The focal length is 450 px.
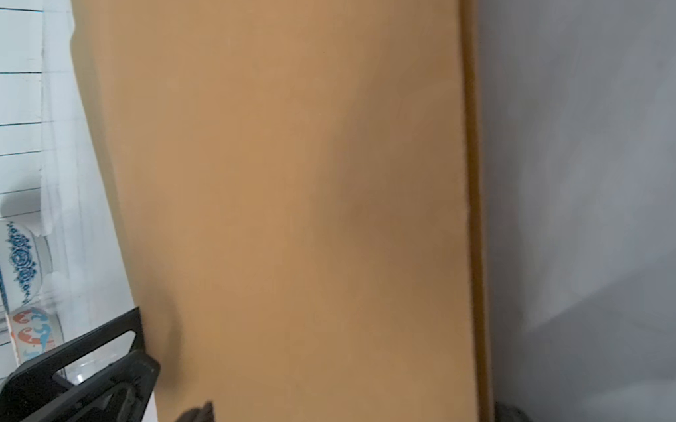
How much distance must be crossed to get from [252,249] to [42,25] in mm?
398

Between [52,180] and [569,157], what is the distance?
0.559 m

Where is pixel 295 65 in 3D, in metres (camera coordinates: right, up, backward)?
(-0.011, 0.037, -0.118)

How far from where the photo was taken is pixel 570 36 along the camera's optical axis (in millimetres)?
73

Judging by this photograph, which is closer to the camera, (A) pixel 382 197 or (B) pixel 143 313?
(A) pixel 382 197

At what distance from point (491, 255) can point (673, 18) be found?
5.1 cm

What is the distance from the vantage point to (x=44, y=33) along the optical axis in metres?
0.420

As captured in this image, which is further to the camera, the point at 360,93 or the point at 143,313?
the point at 143,313

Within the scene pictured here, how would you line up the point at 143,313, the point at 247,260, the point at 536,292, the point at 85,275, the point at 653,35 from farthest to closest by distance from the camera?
1. the point at 85,275
2. the point at 143,313
3. the point at 247,260
4. the point at 536,292
5. the point at 653,35

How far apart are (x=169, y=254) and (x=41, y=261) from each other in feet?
1.666

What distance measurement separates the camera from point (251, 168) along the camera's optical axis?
14.5 cm

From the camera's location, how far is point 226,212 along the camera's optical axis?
164 mm

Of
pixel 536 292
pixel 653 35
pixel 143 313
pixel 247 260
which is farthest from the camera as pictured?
pixel 143 313

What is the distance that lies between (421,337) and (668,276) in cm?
5.5

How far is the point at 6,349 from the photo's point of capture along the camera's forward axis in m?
0.876

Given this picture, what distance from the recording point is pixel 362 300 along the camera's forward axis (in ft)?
0.401

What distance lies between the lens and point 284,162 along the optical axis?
0.430ft

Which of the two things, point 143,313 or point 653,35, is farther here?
point 143,313

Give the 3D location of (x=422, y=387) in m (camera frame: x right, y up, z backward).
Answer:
(0.021, -0.041, -0.115)

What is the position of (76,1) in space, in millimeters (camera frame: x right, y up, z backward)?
(-161, 121, -272)

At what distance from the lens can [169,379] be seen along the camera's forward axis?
0.270m

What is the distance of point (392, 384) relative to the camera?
12.2 centimetres
